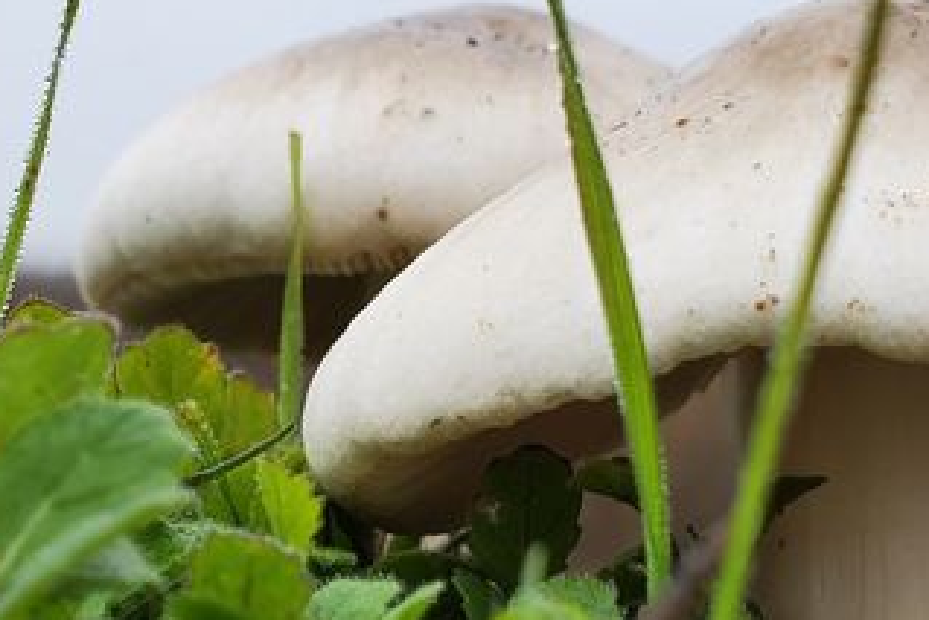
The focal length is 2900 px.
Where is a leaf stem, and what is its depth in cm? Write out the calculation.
Location: (240, 458)
Endpoints: (187, 484), (298, 426)
Apparent size = √((298 - 187)² + (484 - 426)²) = 125 px
Physical size ≈ 1.3 cm
Depth = focal length × physical size / apparent size = 2900 × 1.3 / 125 = 30.2 cm
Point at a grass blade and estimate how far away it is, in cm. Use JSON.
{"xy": [39, 146], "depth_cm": 30.6}
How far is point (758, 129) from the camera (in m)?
0.354
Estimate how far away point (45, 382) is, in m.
0.250
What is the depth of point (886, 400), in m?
0.385
